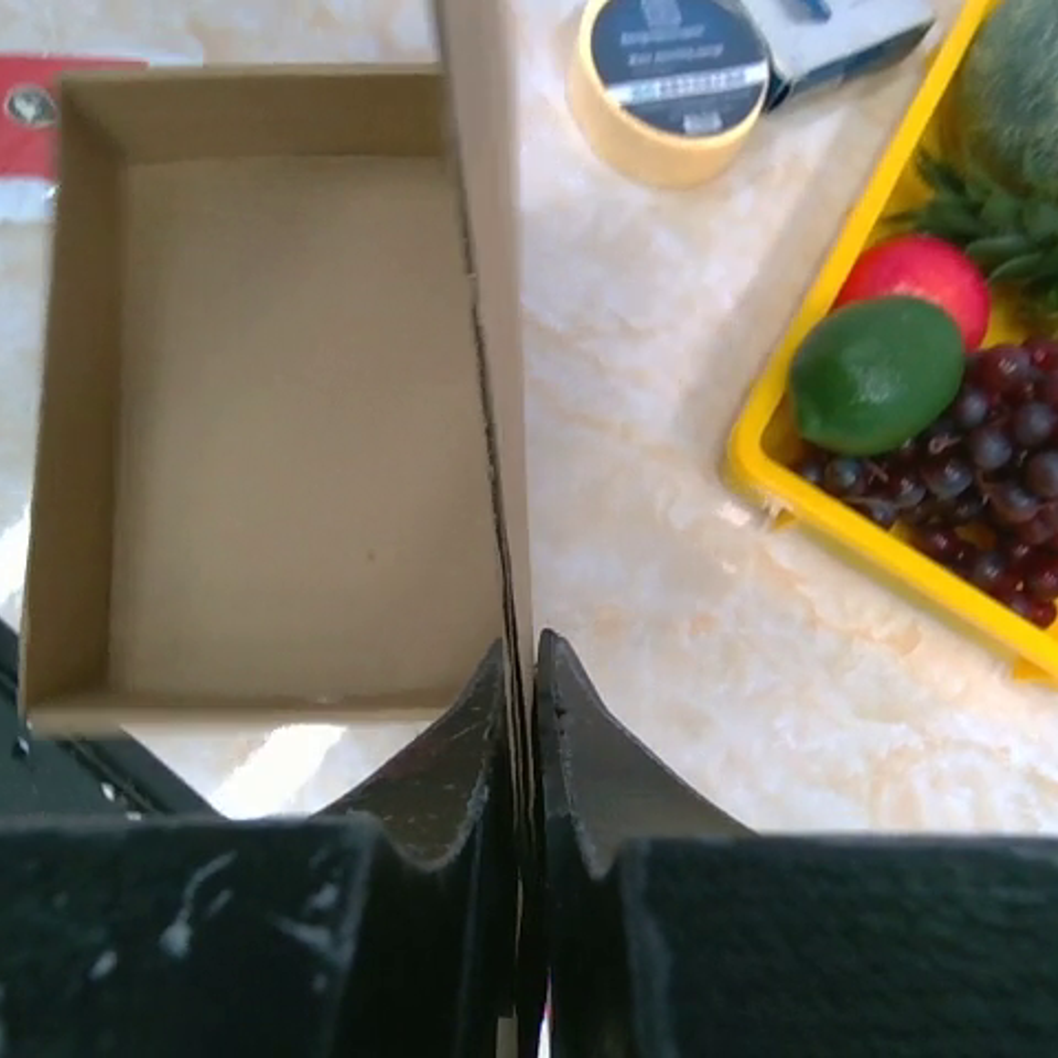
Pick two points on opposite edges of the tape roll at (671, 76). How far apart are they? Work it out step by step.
Physical size ≈ 10.3 cm
Edges: (569, 93), (765, 93)
Size in pixels = 765 - 569 = 196 px
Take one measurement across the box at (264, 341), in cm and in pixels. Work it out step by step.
Physical size ≈ 26.7 cm
Edges: (256, 69), (277, 716)
Size in pixels = √((277 - 256)² + (716 - 69)²) = 647 px
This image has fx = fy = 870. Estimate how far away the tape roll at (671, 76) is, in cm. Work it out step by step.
Distance from the camera = focal length · physical size / size in pixels = 870 · 10.3 / 196 = 45.7 cm
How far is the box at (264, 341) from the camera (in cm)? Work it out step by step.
Distance from the camera = focal length · physical size / size in pixels = 870 · 26.7 / 647 = 35.9 cm
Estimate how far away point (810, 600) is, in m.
0.44
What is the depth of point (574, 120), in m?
0.47
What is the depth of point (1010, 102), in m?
0.44
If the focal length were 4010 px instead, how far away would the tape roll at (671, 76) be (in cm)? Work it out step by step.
Distance from the camera = focal length · physical size / size in pixels = 4010 · 10.3 / 196 = 210.7 cm
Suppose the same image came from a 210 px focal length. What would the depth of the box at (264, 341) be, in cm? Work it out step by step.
Distance from the camera = focal length · physical size / size in pixels = 210 · 26.7 / 647 = 8.7 cm
